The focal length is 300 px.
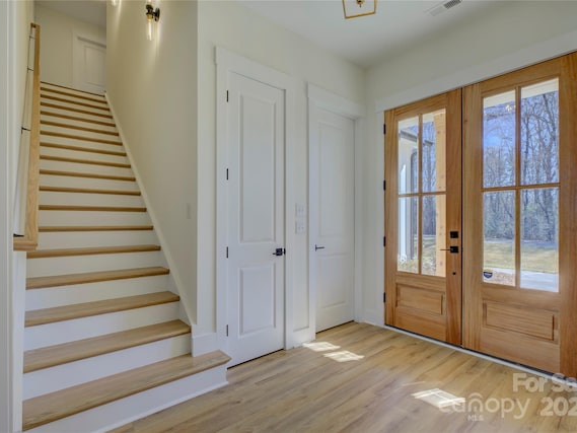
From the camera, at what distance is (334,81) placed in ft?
11.2

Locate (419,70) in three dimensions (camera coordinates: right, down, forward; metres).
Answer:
(1.40, -1.56, 3.21)

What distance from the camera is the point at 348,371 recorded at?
8.26ft

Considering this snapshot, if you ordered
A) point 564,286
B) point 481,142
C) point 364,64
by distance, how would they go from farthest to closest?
point 364,64, point 481,142, point 564,286

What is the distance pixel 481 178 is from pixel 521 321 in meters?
1.26

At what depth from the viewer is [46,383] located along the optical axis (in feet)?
6.03

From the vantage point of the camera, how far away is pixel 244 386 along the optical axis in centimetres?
228

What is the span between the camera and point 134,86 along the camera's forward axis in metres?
3.79

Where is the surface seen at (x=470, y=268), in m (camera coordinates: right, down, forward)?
(1.70, 0.48, 2.81)

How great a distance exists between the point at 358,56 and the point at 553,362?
343 centimetres

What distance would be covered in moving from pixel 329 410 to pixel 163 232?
2.10 meters

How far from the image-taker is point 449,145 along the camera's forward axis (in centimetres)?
295

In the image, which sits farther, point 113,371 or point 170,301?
point 170,301

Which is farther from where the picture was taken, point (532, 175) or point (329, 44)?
point (329, 44)

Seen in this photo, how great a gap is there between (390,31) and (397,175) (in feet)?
4.75

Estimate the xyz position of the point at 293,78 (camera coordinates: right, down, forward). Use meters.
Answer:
(0.05, -1.38, 3.02)

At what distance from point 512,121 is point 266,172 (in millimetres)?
2189

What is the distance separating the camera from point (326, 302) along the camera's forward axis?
11.4 feet

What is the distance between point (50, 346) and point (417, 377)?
8.74 ft

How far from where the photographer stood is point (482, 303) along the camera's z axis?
2.74 metres

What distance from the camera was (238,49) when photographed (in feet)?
8.62

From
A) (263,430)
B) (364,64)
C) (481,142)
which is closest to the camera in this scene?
(263,430)
